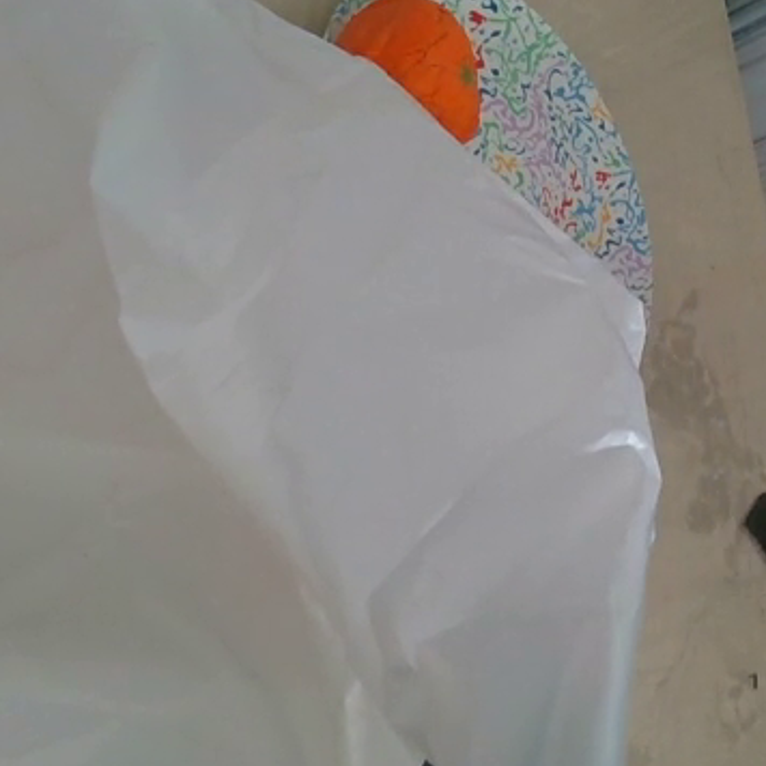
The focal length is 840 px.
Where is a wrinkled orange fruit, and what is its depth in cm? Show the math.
Location: (405, 33)
Edges: (367, 7), (479, 95)
Apparent size = √((479 - 367)² + (95 - 7)²) = 142 px
True size ≈ 5.7 cm
Distance = focal length · true size / apparent size = 840 · 5.7 / 142 = 33.7 cm
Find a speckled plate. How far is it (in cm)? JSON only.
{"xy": [547, 140], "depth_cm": 48.8}
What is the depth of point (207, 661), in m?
0.294
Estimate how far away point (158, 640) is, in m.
0.283
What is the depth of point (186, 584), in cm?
29.3
